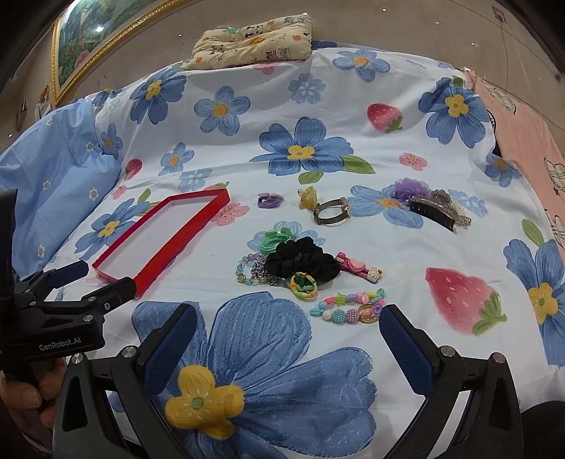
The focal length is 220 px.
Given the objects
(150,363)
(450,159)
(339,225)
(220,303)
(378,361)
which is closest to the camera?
(150,363)

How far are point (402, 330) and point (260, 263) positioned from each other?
225 millimetres

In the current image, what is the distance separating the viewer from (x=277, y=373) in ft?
0.526

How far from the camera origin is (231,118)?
0.580 meters

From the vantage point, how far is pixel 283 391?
138 mm

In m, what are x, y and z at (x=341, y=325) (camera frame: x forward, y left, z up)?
(0.194, -0.052, -0.080)

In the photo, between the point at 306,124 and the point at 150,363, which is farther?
the point at 306,124

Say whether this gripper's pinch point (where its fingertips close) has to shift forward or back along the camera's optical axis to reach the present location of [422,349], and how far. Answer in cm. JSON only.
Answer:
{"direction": "back", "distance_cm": 6.4}

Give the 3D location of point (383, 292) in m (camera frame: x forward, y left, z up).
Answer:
(0.212, -0.102, -0.053)

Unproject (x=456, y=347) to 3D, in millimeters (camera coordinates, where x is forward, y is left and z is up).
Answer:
(142, -163, -101)

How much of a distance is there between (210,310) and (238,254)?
117 mm

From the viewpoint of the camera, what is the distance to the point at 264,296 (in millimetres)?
227

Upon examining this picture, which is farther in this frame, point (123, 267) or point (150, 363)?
point (123, 267)

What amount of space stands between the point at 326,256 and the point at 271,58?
0.653 meters

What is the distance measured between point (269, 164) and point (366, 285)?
41.3 centimetres

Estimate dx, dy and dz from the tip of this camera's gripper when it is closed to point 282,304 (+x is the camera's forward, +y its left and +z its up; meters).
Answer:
(0.091, 0.006, -0.028)

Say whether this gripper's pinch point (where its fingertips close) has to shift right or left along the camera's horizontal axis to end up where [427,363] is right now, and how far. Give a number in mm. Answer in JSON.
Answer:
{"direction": "right", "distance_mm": 51}

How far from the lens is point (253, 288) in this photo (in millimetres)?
253

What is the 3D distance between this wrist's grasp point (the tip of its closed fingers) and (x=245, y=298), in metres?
0.106

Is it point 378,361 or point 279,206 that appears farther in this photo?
point 279,206

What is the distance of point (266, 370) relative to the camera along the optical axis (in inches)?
6.45

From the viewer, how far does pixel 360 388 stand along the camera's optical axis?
13.5cm

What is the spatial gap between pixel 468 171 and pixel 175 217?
2.472ft

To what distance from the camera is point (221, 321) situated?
0.196m

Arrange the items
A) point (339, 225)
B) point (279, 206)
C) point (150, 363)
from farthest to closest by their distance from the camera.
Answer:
point (279, 206)
point (339, 225)
point (150, 363)

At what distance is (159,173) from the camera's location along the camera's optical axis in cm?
63.3

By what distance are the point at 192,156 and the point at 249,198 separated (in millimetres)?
354
